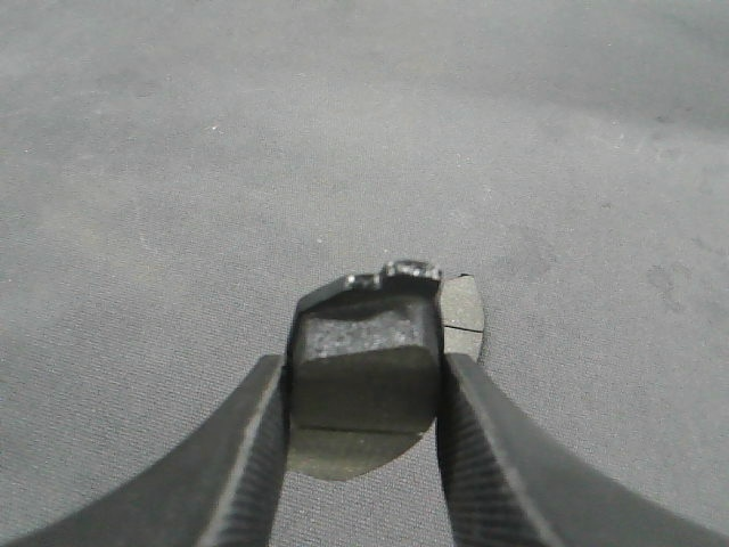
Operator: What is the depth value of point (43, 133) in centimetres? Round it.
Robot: 54 centimetres
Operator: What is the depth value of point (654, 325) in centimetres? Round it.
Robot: 42 centimetres
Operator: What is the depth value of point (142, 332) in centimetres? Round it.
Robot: 41 centimetres
